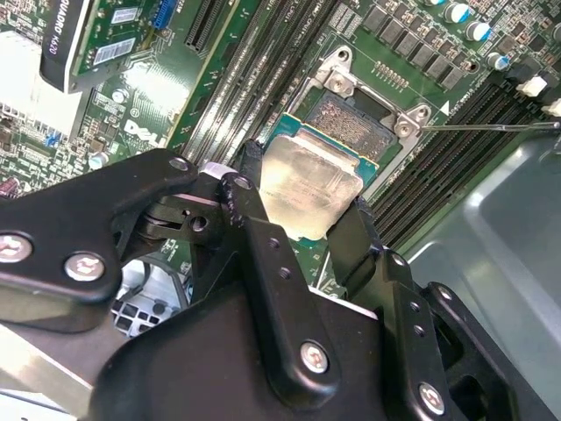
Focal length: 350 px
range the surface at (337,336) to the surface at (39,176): 22.7 centimeters
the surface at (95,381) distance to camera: 5.4 centimeters
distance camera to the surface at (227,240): 9.6 centimeters
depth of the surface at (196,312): 6.7 centimeters
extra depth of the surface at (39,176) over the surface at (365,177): 7.8 centimeters
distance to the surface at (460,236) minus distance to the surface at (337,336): 13.7 centimeters
